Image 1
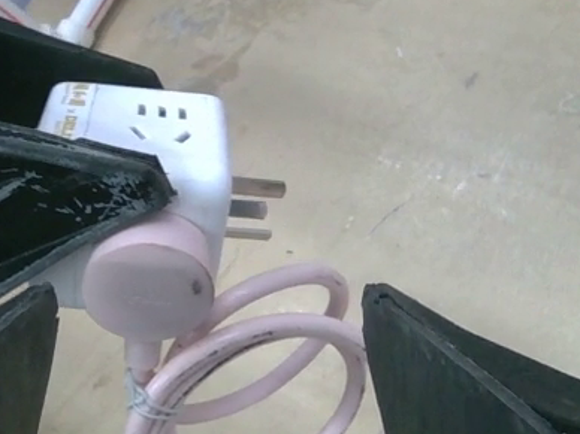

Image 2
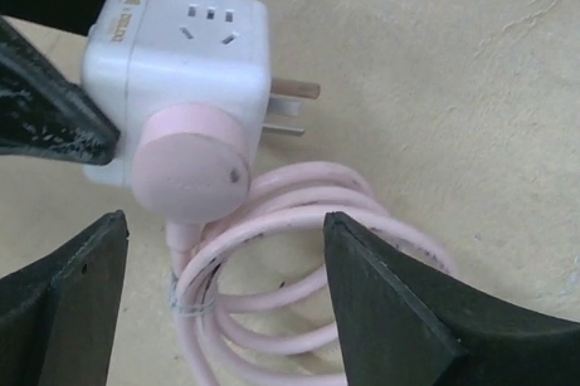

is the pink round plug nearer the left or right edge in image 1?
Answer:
left
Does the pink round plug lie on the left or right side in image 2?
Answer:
left
